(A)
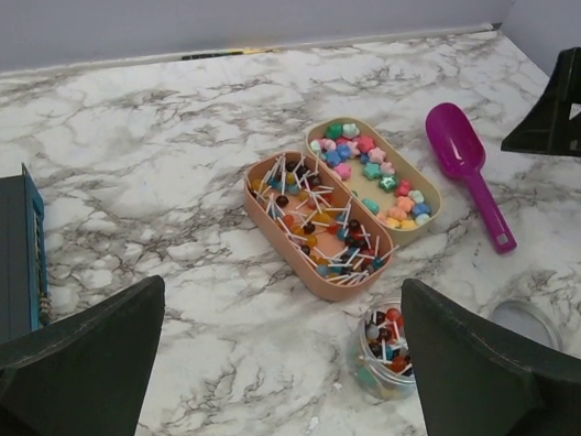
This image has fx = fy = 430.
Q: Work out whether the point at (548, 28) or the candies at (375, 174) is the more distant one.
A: The point at (548, 28).
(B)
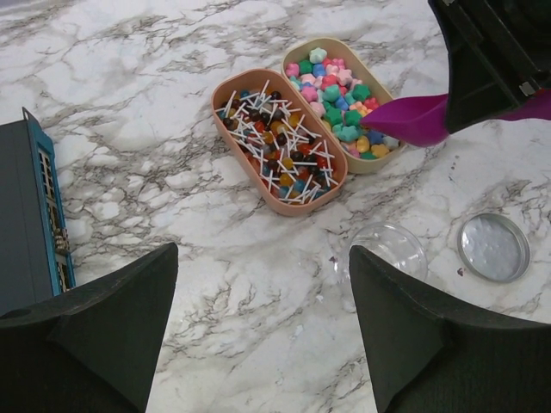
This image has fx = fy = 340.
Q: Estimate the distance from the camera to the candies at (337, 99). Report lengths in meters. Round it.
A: 0.44 m.
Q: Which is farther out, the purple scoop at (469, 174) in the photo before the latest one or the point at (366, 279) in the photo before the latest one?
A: The purple scoop at (469, 174) in the photo before the latest one.
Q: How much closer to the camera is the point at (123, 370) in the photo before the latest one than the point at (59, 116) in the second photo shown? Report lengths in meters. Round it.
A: 0.32 m.
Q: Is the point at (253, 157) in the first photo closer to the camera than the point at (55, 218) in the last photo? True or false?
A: False.
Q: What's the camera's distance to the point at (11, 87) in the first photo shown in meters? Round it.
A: 0.59 m.
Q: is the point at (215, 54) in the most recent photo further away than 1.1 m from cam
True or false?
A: False.
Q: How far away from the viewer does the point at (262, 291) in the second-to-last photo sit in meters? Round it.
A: 0.46 m.
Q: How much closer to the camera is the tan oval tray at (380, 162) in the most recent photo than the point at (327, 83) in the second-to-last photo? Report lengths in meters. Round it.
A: 0.29 m.
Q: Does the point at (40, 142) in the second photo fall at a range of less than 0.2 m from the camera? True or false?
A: False.
